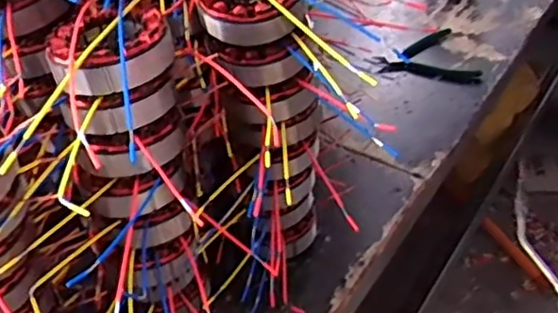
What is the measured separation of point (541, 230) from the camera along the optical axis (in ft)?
4.223

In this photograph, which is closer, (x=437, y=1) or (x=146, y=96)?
(x=146, y=96)

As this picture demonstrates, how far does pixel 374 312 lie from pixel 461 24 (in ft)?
1.716

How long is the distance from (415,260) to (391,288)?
97 millimetres

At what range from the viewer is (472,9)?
1.014 meters

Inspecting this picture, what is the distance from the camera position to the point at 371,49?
0.926 meters

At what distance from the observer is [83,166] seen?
49.2cm

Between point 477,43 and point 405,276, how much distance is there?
0.476 m

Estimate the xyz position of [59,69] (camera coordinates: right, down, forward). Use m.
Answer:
(-0.149, -0.059, 0.424)

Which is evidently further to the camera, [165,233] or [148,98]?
[165,233]

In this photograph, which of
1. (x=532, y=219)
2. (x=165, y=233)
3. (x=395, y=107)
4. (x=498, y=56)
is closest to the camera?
(x=165, y=233)

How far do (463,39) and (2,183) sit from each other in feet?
2.395

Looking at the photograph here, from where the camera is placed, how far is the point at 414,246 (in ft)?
4.175

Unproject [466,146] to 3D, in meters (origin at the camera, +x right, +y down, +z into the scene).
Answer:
(0.403, -0.021, 1.354)

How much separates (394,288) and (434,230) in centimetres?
21.1

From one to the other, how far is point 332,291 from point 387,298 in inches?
22.15

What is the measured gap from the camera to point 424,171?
0.749 m

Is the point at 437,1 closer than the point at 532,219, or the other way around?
the point at 437,1

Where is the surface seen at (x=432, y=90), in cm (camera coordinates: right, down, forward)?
(20.9, -9.0, 85.6)

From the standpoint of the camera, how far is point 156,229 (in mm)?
521

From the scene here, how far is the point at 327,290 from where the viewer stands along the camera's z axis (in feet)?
2.087

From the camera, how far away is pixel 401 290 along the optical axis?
3.879 ft

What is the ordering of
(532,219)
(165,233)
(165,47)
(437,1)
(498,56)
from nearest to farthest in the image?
1. (165,47)
2. (165,233)
3. (498,56)
4. (437,1)
5. (532,219)
